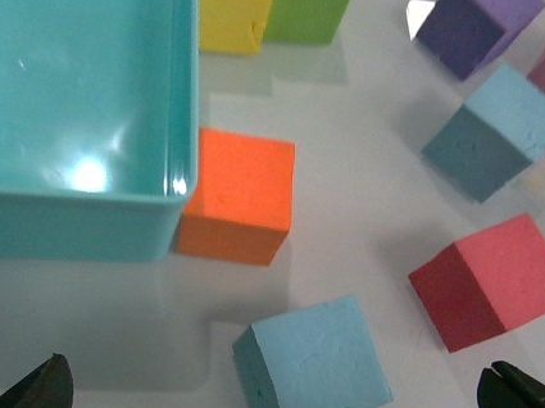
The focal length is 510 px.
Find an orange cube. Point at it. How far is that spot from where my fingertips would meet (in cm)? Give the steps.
Where the fingertips would meet: pixel (269, 376), depth ≈ 10.2 cm
Orange cube: pixel (237, 196), depth ≈ 28.8 cm
Forward = object depth - fingertip depth = 28.8 - 10.2 = 18.6 cm
Right of the fingertips ≈ -0.2 cm
Down from the fingertips ≈ -6.1 cm
Total distance = √(forward² + right² + down²) = √(18.6² + (-0.2)² + (-6.1)²) = 19.6 cm
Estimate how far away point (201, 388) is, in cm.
31.0
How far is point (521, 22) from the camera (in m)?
0.386
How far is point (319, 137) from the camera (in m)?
0.390
